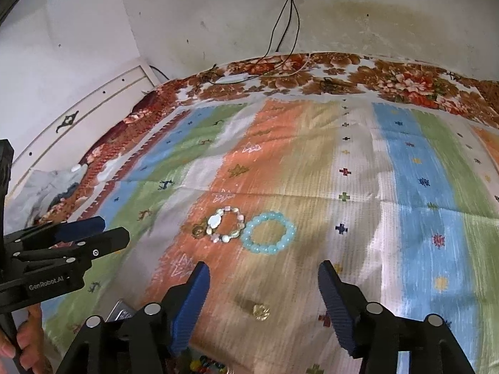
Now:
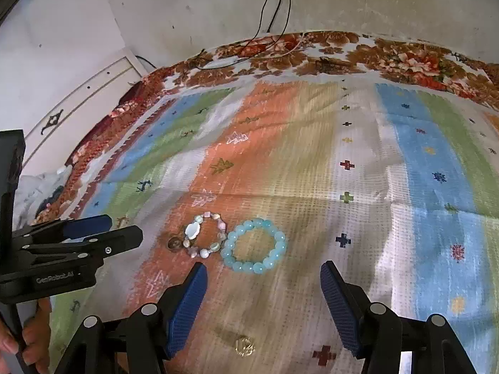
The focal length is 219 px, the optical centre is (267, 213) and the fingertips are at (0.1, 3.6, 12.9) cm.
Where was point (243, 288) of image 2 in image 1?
[259, 265]
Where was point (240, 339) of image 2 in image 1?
[257, 306]
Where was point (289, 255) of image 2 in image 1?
[298, 240]
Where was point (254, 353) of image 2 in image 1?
[269, 317]
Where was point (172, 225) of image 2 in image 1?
[195, 216]
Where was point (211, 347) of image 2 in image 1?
[231, 314]
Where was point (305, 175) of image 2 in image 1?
[310, 179]
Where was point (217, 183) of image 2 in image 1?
[235, 184]
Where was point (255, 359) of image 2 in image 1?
[270, 322]
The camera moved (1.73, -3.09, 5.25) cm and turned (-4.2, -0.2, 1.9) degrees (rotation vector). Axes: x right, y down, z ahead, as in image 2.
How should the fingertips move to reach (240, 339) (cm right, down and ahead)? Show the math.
In image 1: (257, 306)
Lens distortion: too large to triangulate
Depth ≈ 17.4 cm
Right of the camera ≈ -2.4 cm
Down from the camera ≈ 11.4 cm
Offset = (right, down, depth) - fingertips = (-2.4, 11.4, 17.4) - (0.1, 3.6, 12.9) = (-2.5, 7.8, 4.5) cm
Would the fingertips close on that exact spot? no
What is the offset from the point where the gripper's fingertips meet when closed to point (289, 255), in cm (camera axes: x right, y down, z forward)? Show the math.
In image 1: (298, 240)
Lens distortion: small
Corrected for the turn = (298, 240) rotated by (4.2, 0.2, -1.9) degrees = (299, 223)
Shift in y = 223 - 255 = -32 px
Pixels from centre = 223 - 213 = 10 px
Depth = (focal length × move down - pixels from centre × move ahead) / shift = (219 × (-3.09) - 10 × 5.25) / (-32) = (-676.71 - 52.5) / (-32) = -729.21 / (-32) = 22.8 cm
Right of the camera = (x - centre x) × depth / focal length = (289 - 267) × 22.8 / 219 = 2.3 cm
Down from the camera = (y - centre y) × depth / focal length = (255 - 213) × 22.8 / 219 = 4.4 cm
Offset = (right, down, depth) - fingertips = (2.3, 4.4, 22.8) - (0.1, 3.6, 12.9) = (2.2, 0.8, 9.9) cm
Would the fingertips close on that exact spot? no
